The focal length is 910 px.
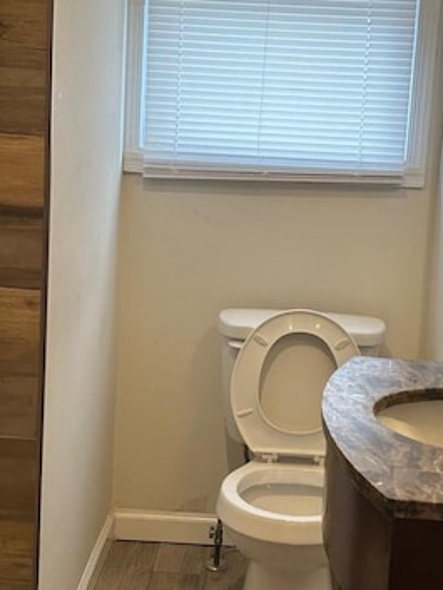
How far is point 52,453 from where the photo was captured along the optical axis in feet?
6.73

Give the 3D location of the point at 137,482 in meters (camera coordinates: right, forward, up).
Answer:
(-0.26, 2.95, -0.59)

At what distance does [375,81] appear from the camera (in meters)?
2.69

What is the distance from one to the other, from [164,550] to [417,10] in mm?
1822

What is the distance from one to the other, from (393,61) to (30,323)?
1.42 m

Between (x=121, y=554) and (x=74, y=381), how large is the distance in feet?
2.86

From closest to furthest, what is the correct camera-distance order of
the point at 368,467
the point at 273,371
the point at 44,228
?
the point at 368,467
the point at 44,228
the point at 273,371

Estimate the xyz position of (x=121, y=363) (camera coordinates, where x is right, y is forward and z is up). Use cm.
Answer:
(-31, 287, -21)

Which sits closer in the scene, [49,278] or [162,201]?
[49,278]

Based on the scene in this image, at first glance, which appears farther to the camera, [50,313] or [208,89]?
[208,89]

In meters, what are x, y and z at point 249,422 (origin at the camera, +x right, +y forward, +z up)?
(0.08, 2.56, -0.35)

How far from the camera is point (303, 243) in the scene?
2.77 meters

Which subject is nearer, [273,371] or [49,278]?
[49,278]

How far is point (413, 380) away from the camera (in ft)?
4.98

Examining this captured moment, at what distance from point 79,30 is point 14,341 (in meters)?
0.72

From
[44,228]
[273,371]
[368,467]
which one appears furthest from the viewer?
[273,371]

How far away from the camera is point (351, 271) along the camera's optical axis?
2774mm

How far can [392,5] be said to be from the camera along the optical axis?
8.67ft

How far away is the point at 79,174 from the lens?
7.04 ft

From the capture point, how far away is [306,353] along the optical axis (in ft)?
8.40

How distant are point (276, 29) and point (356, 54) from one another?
0.25 m

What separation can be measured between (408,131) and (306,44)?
1.32 ft

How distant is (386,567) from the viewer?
1.08 m
